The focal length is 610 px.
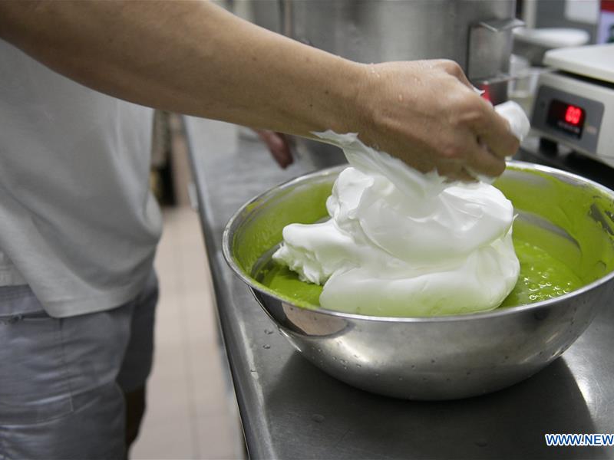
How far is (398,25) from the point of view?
1181 mm

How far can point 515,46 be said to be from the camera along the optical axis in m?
1.99

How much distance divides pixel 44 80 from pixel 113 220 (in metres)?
0.29

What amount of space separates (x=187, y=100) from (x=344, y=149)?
0.68 ft

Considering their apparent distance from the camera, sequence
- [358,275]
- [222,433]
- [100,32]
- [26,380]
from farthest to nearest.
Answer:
1. [222,433]
2. [26,380]
3. [358,275]
4. [100,32]

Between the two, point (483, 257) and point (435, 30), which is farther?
point (435, 30)

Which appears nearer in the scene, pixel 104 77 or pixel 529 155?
pixel 104 77

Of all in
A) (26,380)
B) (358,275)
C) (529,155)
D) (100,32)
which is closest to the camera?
(100,32)

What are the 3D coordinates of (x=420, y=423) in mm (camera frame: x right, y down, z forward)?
(139, 238, 748)

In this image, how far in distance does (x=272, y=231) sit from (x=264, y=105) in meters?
0.37

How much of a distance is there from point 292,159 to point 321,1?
0.39 meters

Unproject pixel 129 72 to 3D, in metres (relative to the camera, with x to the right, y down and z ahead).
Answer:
(-0.20, -0.18, 0.70)

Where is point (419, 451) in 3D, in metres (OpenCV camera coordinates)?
(0.13, 0.26, 0.71)

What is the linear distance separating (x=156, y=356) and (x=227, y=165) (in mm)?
1260

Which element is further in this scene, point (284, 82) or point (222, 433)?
point (222, 433)

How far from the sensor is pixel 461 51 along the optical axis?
122 cm

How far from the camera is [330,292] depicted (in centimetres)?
84

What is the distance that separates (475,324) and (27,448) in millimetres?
850

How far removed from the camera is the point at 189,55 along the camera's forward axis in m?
0.69

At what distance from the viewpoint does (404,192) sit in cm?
78

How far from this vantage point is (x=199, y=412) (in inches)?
91.6

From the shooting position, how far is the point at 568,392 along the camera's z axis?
784mm

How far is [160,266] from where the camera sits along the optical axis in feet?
10.9
